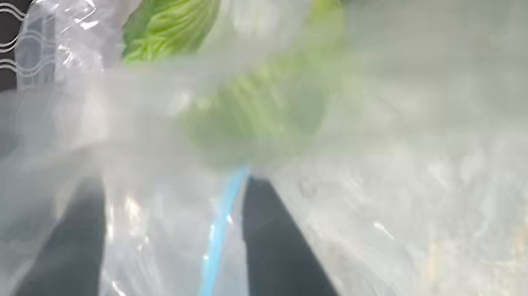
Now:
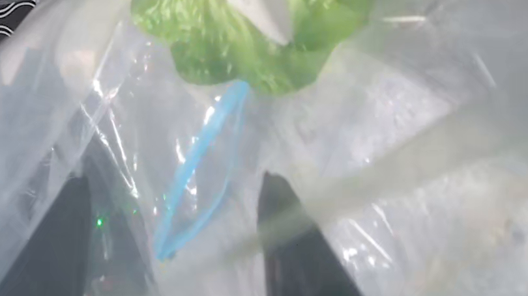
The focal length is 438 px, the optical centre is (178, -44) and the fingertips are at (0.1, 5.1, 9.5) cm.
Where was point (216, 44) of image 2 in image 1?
[232, 118]
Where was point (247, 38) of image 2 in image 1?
[258, 105]
